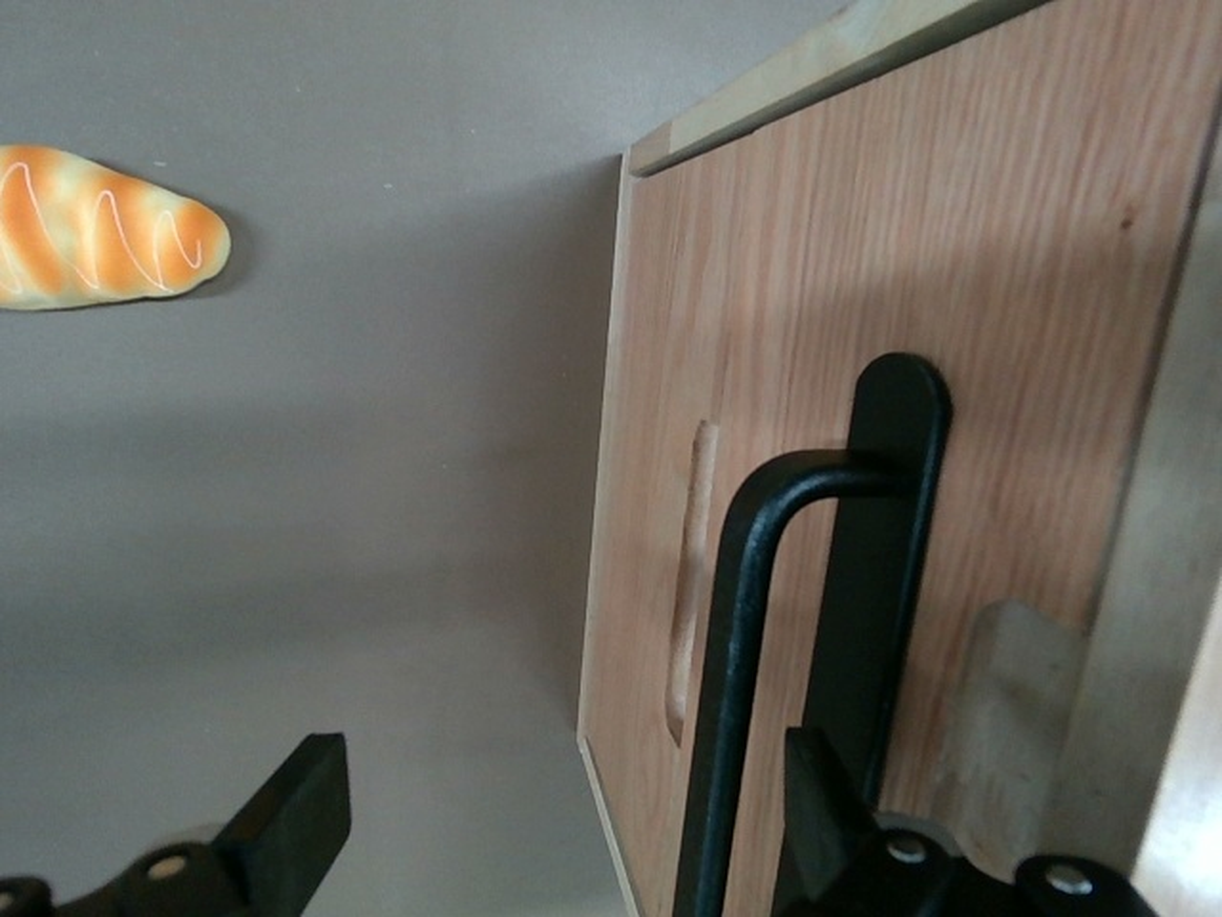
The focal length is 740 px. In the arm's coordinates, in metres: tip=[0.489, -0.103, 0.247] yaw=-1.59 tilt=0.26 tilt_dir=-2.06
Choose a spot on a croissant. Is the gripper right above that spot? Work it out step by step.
Croissant: pixel (96, 228)
Spot straight below the gripper: (485, 445)
Error right in the image: about -0.152 m
Error up in the image: about 0.109 m
Image right, in the arm's axes = (cos(yaw), sin(yaw)) = (cos(-1.59), sin(-1.59)) = (-0.019, -1.000)
Image up, in the arm's axes = (-sin(yaw), cos(yaw)) = (1.000, -0.019)
Move = error right * image right + error up * image up = -0.152 * (-0.019, -1.000) + 0.109 * (1.000, -0.019) = (0.112, 0.150) m
Target = tip + move = (0.489, -0.103) + (0.112, 0.150) = (0.601, 0.047) m
Distance to move = sqrt(0.112^2 + 0.150^2) = 0.187 m
Lined up (within 0.02 m)? 0.187 >= 0.02, so no
